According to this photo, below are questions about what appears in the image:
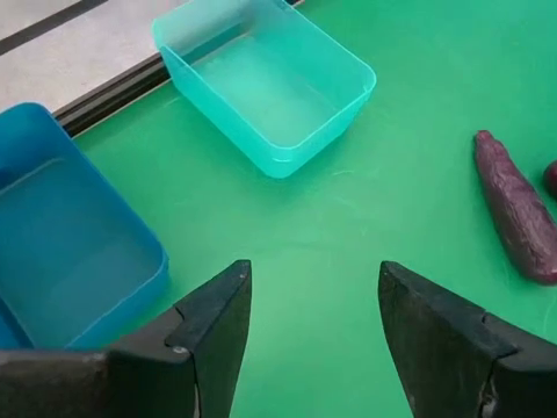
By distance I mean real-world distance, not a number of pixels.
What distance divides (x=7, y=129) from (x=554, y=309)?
48.0cm

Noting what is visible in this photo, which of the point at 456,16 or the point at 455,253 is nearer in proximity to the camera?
the point at 455,253

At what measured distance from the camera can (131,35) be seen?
1378 mm

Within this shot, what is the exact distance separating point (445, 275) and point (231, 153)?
224 mm

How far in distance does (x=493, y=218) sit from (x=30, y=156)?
1.372ft

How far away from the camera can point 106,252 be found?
0.304 m

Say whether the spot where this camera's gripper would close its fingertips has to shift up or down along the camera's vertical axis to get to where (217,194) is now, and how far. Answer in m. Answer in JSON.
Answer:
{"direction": "up", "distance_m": 0.033}

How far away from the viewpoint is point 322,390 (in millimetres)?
283

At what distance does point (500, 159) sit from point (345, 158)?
0.484 feet

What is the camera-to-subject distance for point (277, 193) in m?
0.348

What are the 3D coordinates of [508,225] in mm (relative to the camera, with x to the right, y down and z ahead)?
(205, 15, 336)

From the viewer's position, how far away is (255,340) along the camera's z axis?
0.958 feet

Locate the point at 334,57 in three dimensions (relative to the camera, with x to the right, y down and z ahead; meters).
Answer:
(0.054, -0.144, 0.359)

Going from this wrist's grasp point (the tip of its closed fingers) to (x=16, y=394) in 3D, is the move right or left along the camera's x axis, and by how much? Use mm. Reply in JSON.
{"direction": "left", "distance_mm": 34}

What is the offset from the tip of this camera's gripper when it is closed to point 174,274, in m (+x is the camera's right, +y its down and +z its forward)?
(-0.093, 0.034, 0.196)

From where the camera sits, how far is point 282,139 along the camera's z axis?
0.370 metres

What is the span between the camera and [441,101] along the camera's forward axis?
1.362 ft

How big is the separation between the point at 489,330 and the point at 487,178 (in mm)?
340

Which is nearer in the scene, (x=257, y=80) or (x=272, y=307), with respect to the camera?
(x=272, y=307)

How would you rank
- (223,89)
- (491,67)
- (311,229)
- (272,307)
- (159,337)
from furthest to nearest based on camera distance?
(491,67), (223,89), (311,229), (272,307), (159,337)

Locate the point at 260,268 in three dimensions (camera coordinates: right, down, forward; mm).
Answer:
(-15, 50, 317)

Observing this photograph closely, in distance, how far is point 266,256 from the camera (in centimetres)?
32.2

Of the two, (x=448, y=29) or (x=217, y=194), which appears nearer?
(x=217, y=194)

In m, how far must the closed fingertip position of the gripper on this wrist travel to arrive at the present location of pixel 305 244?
0.222

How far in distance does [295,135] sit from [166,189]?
0.135 metres

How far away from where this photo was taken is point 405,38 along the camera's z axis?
450 millimetres

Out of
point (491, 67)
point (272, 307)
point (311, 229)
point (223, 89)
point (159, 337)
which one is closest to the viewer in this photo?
point (159, 337)
